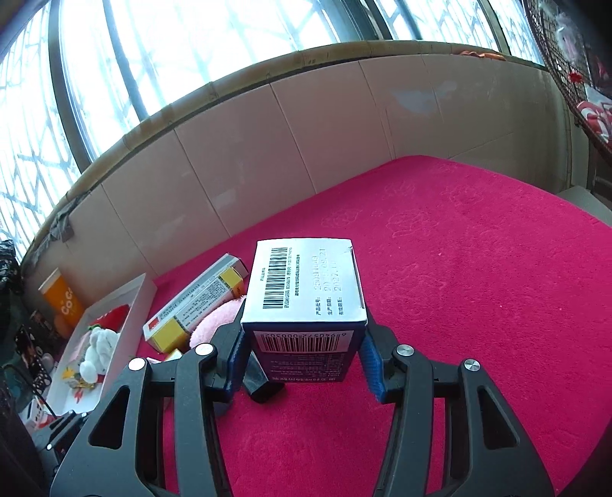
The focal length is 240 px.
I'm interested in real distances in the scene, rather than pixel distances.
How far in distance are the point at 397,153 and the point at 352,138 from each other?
118 mm

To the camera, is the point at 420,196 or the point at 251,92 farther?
the point at 251,92

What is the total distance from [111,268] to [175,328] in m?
0.384

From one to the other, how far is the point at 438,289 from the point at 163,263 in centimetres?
49.6

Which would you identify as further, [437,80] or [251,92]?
[437,80]

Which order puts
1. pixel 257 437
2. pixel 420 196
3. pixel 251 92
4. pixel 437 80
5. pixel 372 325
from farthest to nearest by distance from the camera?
pixel 437 80, pixel 251 92, pixel 420 196, pixel 257 437, pixel 372 325

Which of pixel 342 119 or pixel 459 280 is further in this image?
pixel 342 119

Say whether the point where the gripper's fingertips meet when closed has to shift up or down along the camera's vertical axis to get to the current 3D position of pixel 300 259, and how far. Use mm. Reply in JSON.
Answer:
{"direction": "up", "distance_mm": 32}

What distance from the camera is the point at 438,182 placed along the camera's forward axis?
32.3cm

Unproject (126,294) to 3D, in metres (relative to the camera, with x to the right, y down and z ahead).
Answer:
(-0.376, 0.093, 0.394)

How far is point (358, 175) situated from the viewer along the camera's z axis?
47.1cm

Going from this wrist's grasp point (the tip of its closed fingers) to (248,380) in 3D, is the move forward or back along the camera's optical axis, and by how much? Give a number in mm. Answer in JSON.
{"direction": "forward", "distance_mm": 28}

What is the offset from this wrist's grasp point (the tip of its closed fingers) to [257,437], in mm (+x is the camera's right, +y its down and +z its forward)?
(-35, 102, 3)

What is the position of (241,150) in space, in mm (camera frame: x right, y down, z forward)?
(-113, -183, 398)

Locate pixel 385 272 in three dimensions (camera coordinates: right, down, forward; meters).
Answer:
(0.082, 0.022, 0.225)

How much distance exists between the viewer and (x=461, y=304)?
0.157 meters

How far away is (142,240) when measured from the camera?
412mm

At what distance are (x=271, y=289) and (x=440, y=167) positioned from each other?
415 millimetres

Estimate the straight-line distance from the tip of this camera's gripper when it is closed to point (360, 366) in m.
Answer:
0.071

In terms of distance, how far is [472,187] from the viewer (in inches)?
10.82

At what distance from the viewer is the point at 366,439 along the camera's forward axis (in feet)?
0.358

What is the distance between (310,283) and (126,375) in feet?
0.267

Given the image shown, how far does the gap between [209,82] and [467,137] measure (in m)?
0.671

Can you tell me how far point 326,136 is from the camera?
425mm

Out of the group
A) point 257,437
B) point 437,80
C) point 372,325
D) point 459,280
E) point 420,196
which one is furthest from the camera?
point 437,80

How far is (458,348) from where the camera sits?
131 millimetres

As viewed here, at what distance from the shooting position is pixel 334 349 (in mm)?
96
